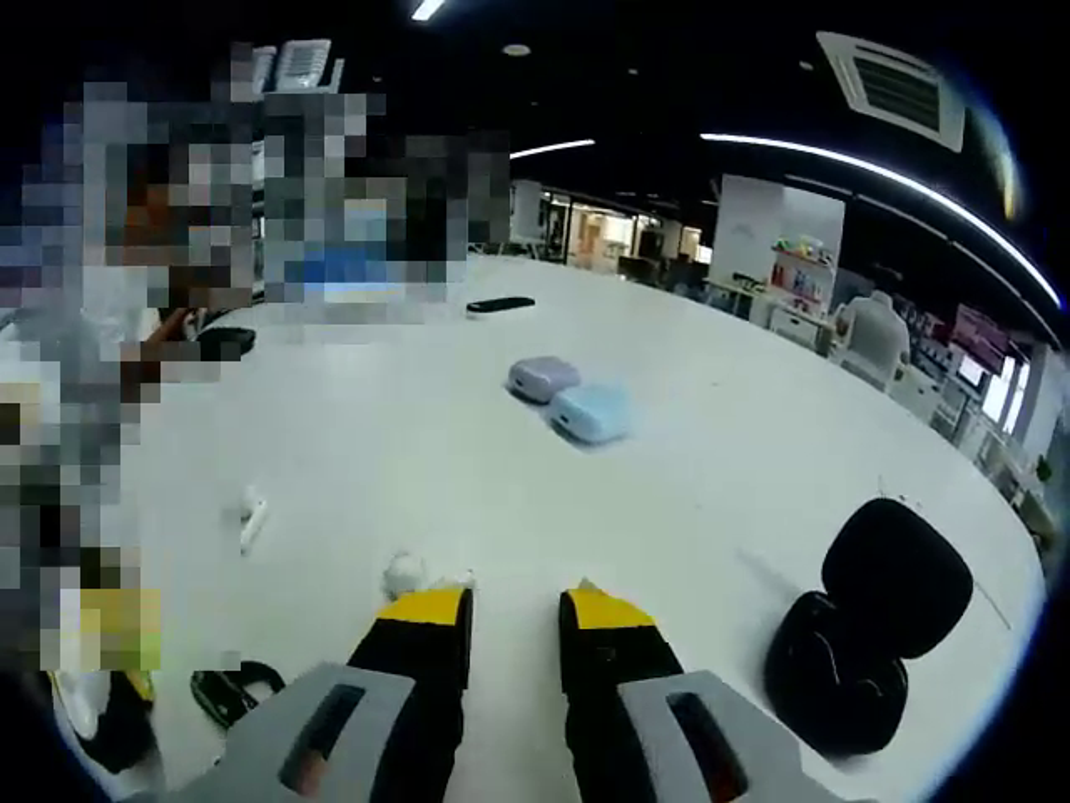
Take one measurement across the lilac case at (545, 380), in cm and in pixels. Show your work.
Real size: about 5.5 cm
Opposite edges: (507, 380), (579, 380)
Size in the image = 579 - 507 = 72 px
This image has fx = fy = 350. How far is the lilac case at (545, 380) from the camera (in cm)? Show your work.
Depth = focal length * real size / size in the image = 350 * 5.5 / 72 = 26.7 cm
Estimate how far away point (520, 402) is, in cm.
26.0
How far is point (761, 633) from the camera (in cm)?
10.4
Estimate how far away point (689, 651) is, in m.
0.102
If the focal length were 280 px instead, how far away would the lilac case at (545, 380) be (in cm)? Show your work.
Depth = focal length * real size / size in the image = 280 * 5.5 / 72 = 21.4 cm
